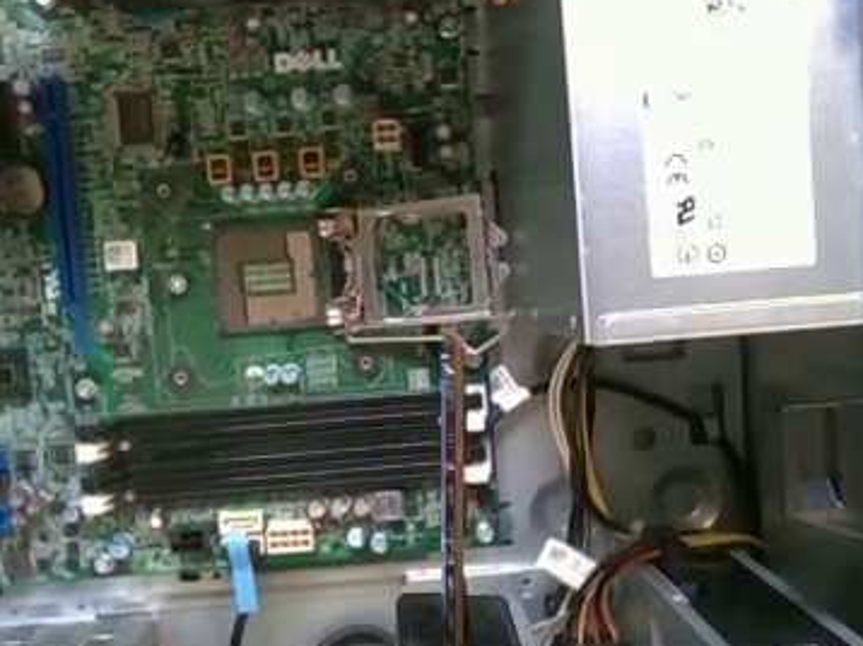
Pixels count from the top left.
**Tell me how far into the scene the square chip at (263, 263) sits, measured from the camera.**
0.383 m.

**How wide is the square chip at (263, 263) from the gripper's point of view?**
Best guess: 0.041 m.

